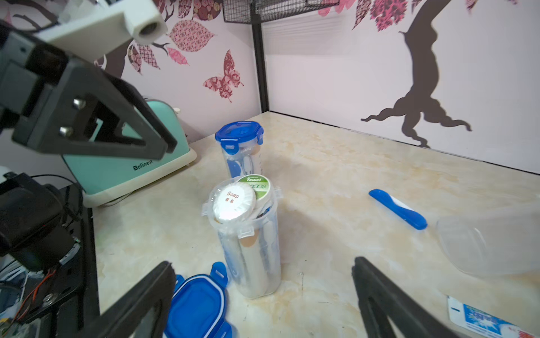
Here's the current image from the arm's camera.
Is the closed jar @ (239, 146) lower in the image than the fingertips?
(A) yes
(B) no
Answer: B
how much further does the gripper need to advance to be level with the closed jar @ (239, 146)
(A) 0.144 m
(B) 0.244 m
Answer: B
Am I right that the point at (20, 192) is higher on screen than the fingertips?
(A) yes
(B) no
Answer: A
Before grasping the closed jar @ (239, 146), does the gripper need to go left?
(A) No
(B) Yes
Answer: B
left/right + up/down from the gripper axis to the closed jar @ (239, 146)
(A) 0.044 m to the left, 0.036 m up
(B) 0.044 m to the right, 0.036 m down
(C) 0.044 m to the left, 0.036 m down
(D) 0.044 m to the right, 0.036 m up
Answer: C
